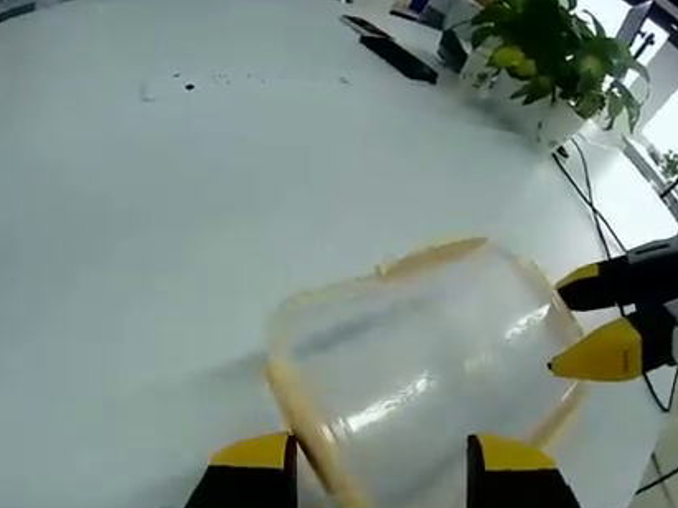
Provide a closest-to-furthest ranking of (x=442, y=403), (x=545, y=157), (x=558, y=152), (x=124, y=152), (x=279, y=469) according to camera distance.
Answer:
(x=279, y=469) → (x=442, y=403) → (x=124, y=152) → (x=545, y=157) → (x=558, y=152)

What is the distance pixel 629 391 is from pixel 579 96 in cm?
51.2

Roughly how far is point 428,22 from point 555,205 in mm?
1194

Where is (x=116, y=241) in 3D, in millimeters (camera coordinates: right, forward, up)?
(-145, 193, 10)

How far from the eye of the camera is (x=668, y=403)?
0.274 metres

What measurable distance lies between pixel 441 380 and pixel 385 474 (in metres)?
0.061

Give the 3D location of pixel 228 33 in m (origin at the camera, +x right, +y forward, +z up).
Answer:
(-0.180, 0.439, 0.336)

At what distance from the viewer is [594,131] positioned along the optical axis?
3.763 ft

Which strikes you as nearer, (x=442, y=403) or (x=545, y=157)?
(x=442, y=403)

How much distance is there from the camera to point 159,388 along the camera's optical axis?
6.03 inches

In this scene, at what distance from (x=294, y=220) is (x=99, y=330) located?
153mm

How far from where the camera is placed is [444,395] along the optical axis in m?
0.170

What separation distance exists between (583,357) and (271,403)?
0.158 meters

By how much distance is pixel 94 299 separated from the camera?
0.167m

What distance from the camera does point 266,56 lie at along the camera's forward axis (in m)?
0.417

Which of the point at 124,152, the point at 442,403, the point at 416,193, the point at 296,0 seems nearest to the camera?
the point at 442,403

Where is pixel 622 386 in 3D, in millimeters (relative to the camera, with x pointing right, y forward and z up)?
(302, 263, -141)

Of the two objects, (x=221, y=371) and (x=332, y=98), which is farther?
(x=332, y=98)

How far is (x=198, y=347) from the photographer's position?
175 mm

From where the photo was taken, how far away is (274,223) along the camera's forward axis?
24.4cm

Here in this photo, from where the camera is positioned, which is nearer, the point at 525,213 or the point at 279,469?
the point at 279,469

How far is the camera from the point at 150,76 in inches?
12.38

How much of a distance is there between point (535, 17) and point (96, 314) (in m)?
0.693
